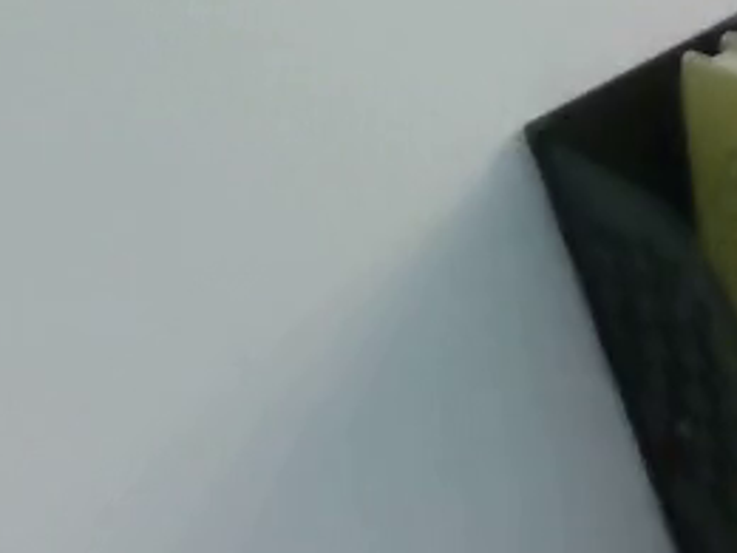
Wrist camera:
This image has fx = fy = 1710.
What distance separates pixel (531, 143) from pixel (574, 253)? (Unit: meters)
approx. 0.042 m
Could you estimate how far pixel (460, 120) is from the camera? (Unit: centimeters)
approx. 52.7 cm
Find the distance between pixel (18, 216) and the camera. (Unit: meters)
approx. 0.467 m
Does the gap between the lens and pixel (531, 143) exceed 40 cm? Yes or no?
yes
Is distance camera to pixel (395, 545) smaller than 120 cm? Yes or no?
yes
